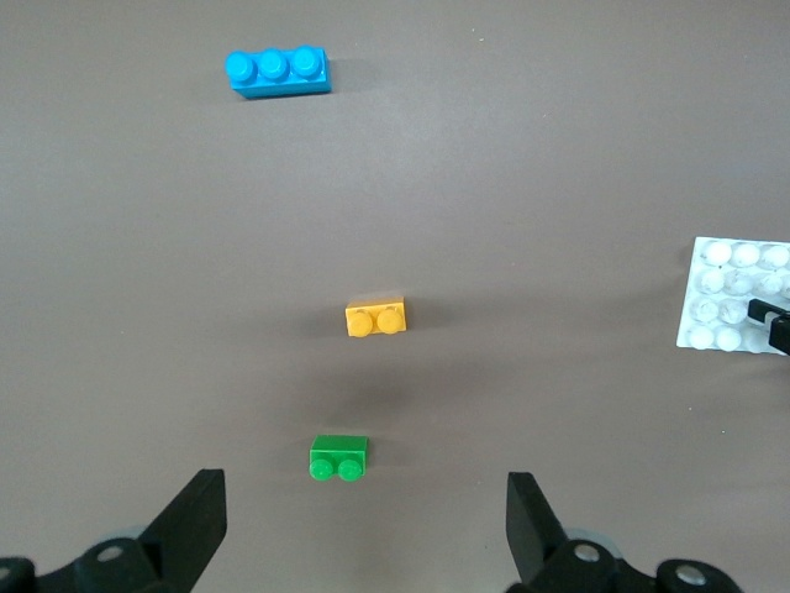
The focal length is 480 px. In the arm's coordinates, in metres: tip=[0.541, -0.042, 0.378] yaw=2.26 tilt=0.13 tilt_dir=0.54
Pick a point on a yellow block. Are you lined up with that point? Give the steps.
Yellow block: at (383, 315)
Going straight down, the gripper lands at: (396, 282)
Gap right in the image ≈ -0.013 m
Gap up in the image ≈ -0.028 m
Image right, in the arm's axes = (cos(yaw), sin(yaw)) = (cos(2.26), sin(2.26)) = (-0.636, 0.772)
Image up, in the arm's axes = (-sin(yaw), cos(yaw)) = (-0.772, -0.636)
Move = gap right · image right + gap up · image up = -0.013 · (-0.636, 0.772) + (-0.028) · (-0.772, -0.636) = (0.030, 0.008) m
Target = tip + move = (0.541, -0.042) + (0.030, 0.008) = (0.571, -0.034) m
Length of the move = √(0.030² + 0.008²) = 0.031 m
Lined up (within 0.02 m)? 0.031 ≥ 0.02, so no
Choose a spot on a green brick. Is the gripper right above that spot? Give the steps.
Green brick: at (336, 454)
Going straight down, the gripper lands at: (396, 282)
Gap right in the image ≈ -0.070 m
Gap up in the image ≈ -0.191 m
Image right, in the arm's axes = (cos(yaw), sin(yaw)) = (cos(2.26), sin(2.26)) = (-0.636, 0.772)
Image up, in the arm's axes = (-sin(yaw), cos(yaw)) = (-0.772, -0.636)
Move = gap right · image right + gap up · image up = -0.070 · (-0.636, 0.772) + (-0.191) · (-0.772, -0.636) = (0.192, 0.067) m
Target = tip + move = (0.541, -0.042) + (0.192, 0.067) = (0.733, 0.025) m
Length of the move = √(0.192² + 0.067²) = 0.203 m
Lined up (within 0.02 m)? 0.203 ≥ 0.02, so no
